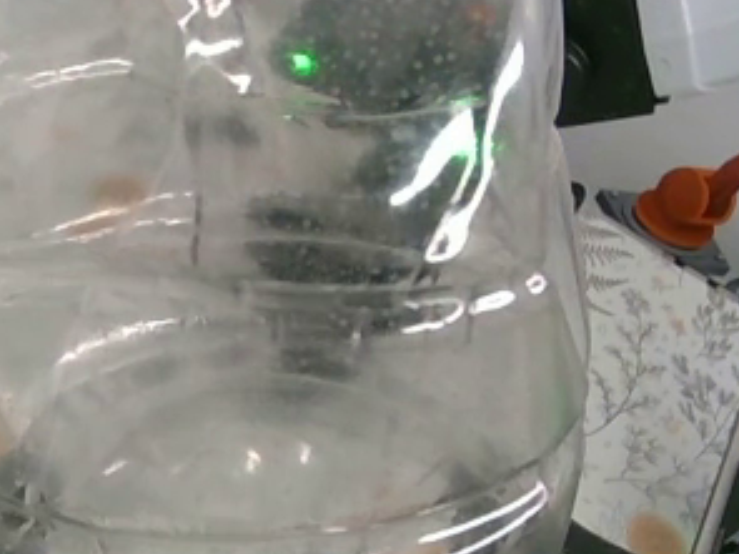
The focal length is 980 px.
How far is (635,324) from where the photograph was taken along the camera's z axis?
73.5cm

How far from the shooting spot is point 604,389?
0.68 meters

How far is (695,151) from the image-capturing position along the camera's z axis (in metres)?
0.82

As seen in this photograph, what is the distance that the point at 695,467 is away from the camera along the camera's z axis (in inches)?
26.11

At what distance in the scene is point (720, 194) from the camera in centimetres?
83.2

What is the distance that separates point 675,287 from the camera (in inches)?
30.62
